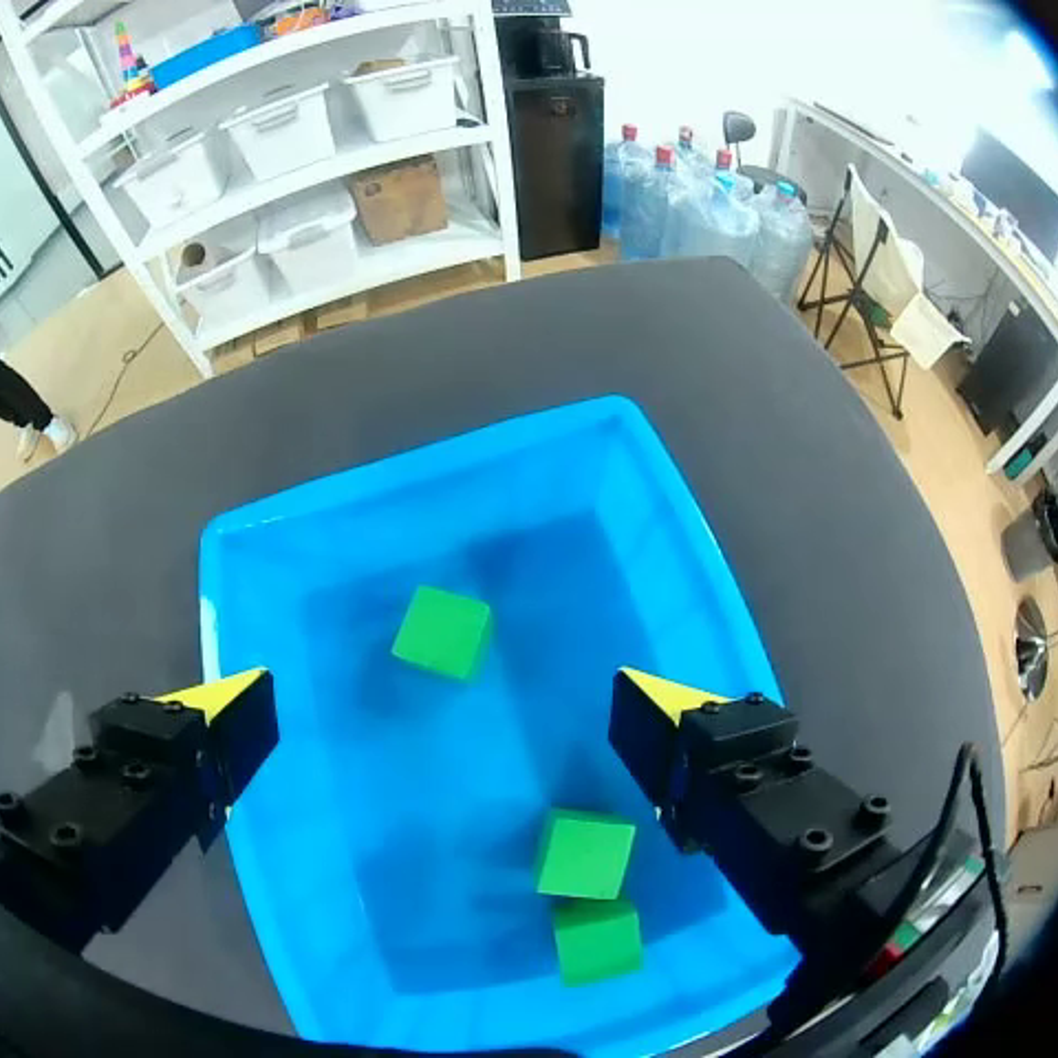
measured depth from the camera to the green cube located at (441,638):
165 mm
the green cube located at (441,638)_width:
31 mm
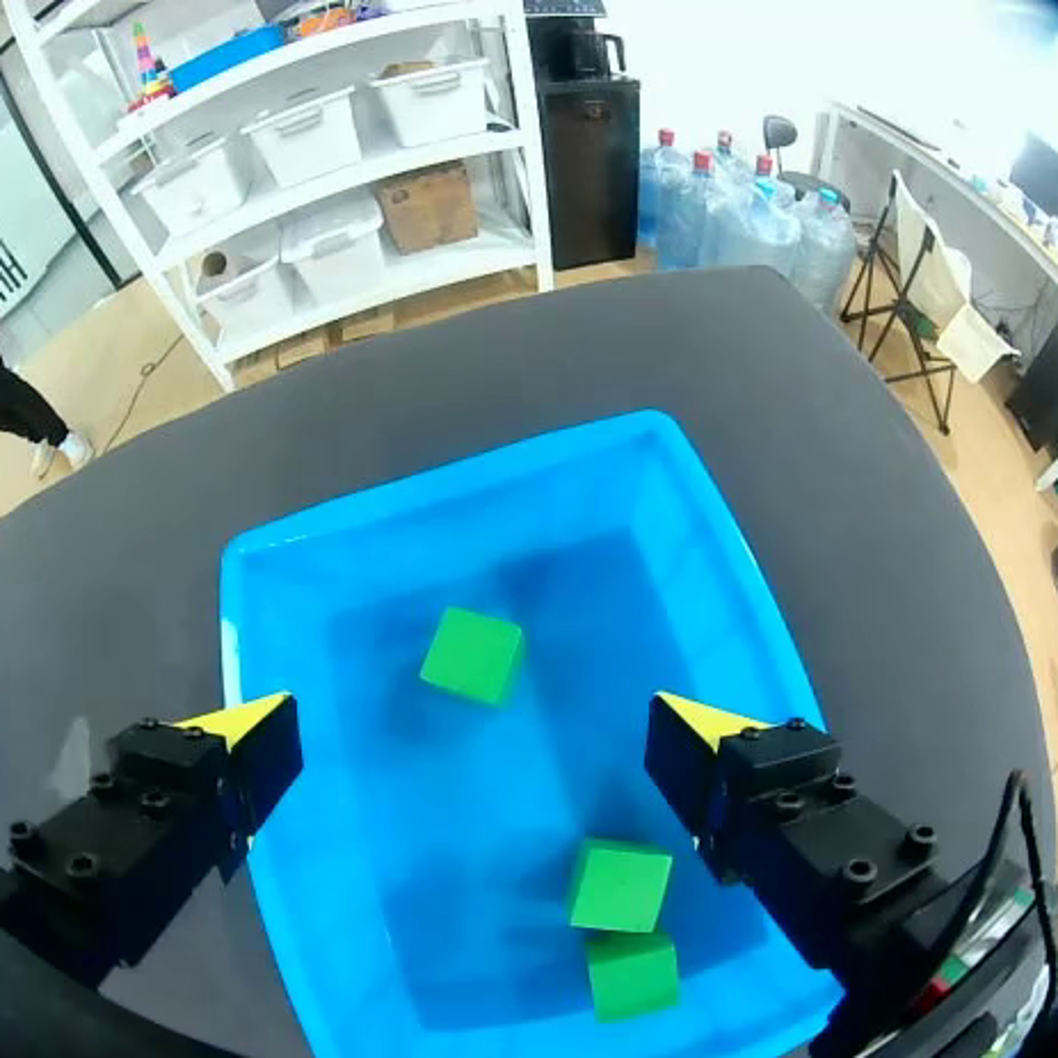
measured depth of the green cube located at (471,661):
165 mm
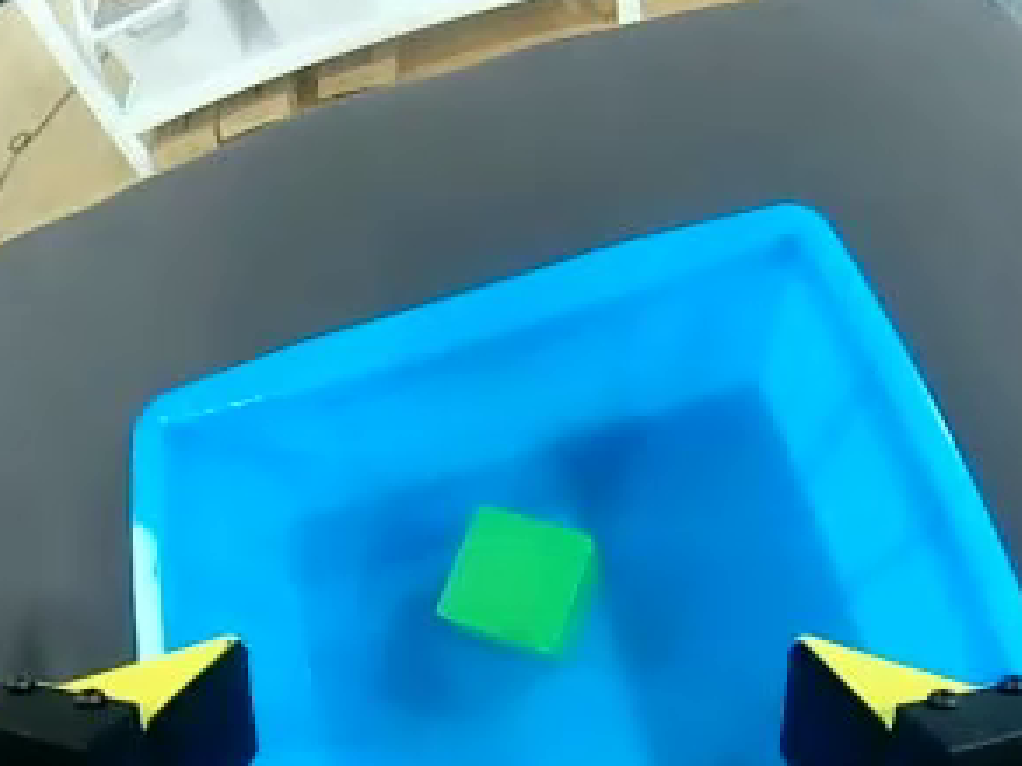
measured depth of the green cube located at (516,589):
165 mm
